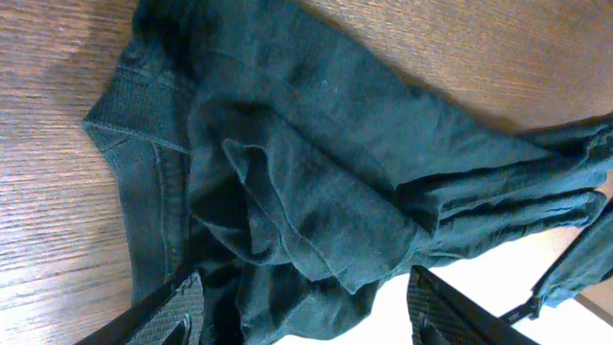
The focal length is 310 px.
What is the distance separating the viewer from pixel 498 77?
0.195m

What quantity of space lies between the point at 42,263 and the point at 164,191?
54 mm

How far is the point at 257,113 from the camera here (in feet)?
0.381

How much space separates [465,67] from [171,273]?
0.187 meters

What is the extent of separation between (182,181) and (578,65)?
11.61 inches

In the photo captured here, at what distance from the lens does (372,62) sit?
13.4 cm

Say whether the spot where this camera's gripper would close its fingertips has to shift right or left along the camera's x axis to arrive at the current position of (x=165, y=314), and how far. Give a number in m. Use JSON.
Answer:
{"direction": "left", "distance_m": 0.032}

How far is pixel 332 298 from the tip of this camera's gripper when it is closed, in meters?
0.074

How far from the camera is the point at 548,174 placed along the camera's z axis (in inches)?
10.13

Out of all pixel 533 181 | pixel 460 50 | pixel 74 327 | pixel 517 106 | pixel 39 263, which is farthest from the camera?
pixel 533 181

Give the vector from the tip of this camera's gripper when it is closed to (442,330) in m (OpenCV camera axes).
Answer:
(0.033, 0.003, -0.023)

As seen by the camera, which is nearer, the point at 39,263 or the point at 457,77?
the point at 39,263

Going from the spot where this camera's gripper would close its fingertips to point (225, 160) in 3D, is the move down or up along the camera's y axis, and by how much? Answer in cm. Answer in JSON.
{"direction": "up", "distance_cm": 3.8}

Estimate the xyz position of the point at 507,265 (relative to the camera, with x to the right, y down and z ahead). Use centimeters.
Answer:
(27.6, 12.8, 42.6)

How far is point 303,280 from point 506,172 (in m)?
0.188

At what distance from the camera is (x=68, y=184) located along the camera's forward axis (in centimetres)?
10.8

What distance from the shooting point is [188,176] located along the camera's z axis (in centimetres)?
11.8

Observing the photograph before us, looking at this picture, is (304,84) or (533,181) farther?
(533,181)

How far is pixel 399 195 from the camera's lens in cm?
19.3

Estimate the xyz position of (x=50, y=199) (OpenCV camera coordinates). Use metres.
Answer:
(-0.090, 0.009, 0.108)

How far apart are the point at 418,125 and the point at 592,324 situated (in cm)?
93.6

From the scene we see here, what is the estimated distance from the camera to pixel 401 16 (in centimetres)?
13.8

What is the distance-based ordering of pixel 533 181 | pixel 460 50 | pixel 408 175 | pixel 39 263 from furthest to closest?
1. pixel 533 181
2. pixel 408 175
3. pixel 460 50
4. pixel 39 263

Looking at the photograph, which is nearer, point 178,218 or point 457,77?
point 178,218

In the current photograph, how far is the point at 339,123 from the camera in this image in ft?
0.460

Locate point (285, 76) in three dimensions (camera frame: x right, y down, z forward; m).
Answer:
(-0.008, -0.037, 0.118)

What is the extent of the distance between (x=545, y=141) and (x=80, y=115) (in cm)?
32.0
